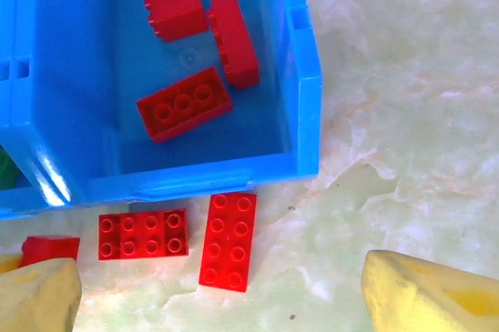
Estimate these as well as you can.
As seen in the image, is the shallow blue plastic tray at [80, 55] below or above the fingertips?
The shallow blue plastic tray at [80, 55] appears above the fingertips in the image.
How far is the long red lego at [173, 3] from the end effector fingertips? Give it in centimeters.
Estimated at 22.5 cm.
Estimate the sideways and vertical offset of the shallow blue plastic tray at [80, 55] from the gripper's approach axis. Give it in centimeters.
Go 9.1 cm to the left and 2.1 cm up.
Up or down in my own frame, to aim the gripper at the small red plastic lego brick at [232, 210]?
The gripper should go down.
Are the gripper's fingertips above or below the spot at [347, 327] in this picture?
In the picture, the gripper's fingertips are above the spot at [347, 327].
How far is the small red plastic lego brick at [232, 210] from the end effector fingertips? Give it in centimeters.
Estimated at 14.8 cm.
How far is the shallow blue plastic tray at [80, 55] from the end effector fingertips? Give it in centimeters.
Estimated at 19.2 cm.
